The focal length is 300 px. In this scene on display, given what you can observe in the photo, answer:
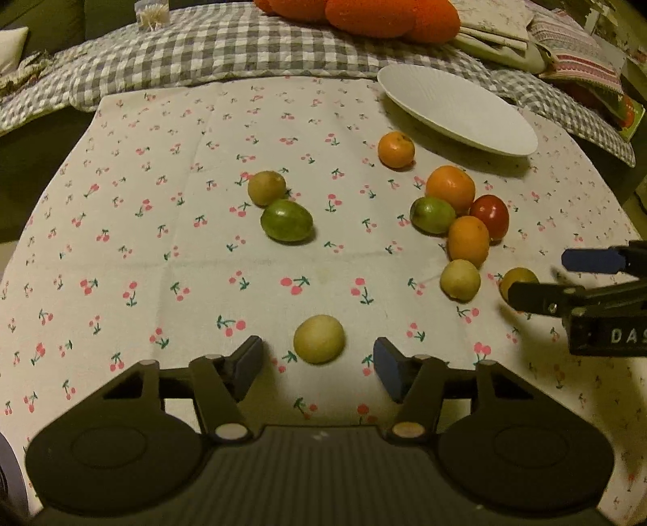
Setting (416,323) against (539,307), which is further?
(416,323)

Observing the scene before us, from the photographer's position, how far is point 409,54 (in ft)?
1.190

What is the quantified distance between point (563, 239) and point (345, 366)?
0.262m

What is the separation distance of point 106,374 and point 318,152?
242mm

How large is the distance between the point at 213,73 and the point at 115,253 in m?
0.285

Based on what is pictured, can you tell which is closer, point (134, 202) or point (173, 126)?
point (134, 202)

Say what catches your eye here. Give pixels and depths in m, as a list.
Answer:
- pale yellow fruit [319,339]: 0.151 m

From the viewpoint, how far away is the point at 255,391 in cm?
14.9

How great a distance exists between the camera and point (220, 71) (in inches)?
12.60

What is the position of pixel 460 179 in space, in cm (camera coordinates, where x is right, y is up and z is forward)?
(11.2, 7.3, 21.4)

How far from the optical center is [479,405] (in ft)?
0.219

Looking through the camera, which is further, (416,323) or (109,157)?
(109,157)

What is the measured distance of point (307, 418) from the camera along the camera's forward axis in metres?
0.143

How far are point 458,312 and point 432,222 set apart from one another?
0.067 metres

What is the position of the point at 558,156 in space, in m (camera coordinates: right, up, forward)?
(0.373, 0.180, 0.336)

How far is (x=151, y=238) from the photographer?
195mm

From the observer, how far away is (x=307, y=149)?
0.260 metres

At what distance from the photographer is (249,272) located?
188mm
